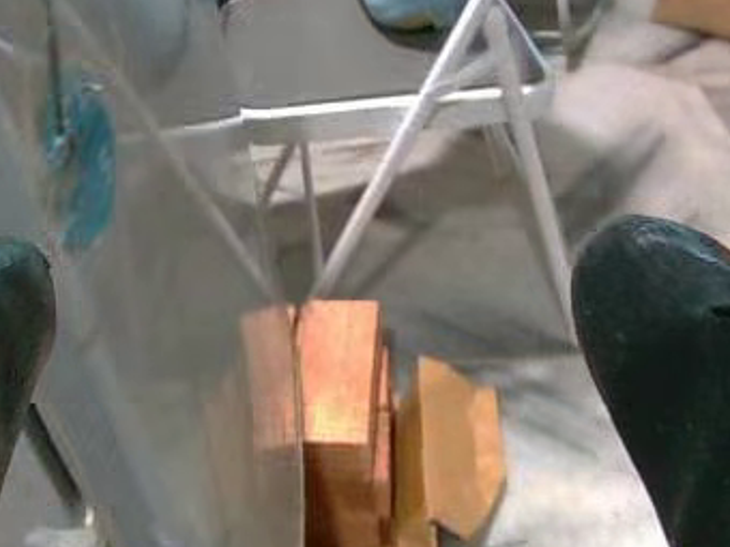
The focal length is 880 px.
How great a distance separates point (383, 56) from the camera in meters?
1.003

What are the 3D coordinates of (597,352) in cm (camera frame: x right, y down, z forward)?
(2.6, 0.9, 10.2)

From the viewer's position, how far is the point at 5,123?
222mm

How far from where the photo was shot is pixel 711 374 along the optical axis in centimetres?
7.9

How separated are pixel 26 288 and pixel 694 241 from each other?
7.1cm

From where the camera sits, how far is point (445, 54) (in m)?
0.890

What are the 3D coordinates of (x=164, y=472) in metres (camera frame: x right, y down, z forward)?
(-0.089, 0.088, 0.385)

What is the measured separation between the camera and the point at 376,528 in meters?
0.951

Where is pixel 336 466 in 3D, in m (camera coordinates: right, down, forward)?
(-0.031, 0.190, 0.881)

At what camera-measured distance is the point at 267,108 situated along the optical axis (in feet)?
3.051

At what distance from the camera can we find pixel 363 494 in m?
0.907

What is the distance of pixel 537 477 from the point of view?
3.443 feet

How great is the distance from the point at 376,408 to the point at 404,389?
23.7 centimetres

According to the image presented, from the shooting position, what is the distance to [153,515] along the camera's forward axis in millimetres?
374
